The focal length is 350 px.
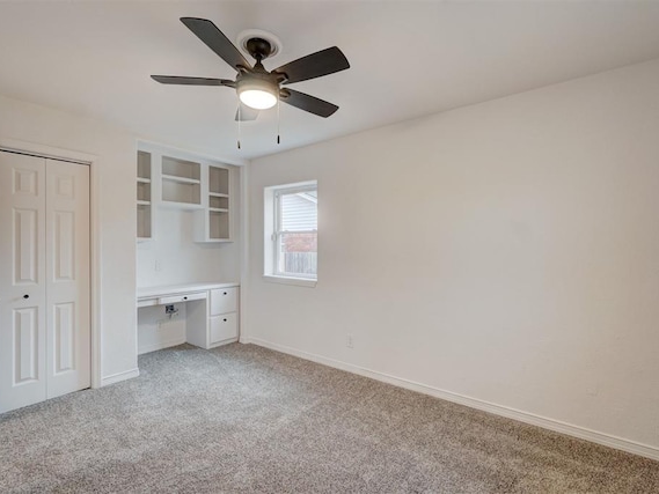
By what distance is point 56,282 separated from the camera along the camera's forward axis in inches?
117

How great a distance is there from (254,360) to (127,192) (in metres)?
2.16

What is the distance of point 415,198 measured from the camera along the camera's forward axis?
307cm

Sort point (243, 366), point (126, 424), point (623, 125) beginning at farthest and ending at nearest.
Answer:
1. point (243, 366)
2. point (126, 424)
3. point (623, 125)

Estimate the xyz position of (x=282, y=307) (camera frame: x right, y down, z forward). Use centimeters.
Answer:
(-57, 73, 419)

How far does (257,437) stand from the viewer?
236 cm

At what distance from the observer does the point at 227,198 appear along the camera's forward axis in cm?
471

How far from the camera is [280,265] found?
4450mm

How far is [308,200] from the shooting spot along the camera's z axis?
4150 mm

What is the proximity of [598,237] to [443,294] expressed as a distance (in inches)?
45.0

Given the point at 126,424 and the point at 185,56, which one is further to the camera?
the point at 126,424

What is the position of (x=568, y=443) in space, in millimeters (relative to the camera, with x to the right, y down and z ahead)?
(1578, 1300, 2261)

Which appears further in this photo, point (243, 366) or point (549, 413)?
point (243, 366)

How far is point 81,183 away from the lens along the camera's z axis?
3.11 m

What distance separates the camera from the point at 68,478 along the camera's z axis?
6.47 feet

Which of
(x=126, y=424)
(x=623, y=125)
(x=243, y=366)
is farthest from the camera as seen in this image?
(x=243, y=366)

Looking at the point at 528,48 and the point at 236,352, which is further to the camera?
the point at 236,352

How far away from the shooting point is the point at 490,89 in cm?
247

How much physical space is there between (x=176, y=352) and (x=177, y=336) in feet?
1.17

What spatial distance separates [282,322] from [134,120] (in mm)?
2569

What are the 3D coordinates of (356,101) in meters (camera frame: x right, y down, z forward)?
(0.21, -1.13, 2.67)

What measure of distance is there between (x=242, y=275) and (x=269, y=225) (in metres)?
0.77

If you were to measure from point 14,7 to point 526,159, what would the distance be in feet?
10.2
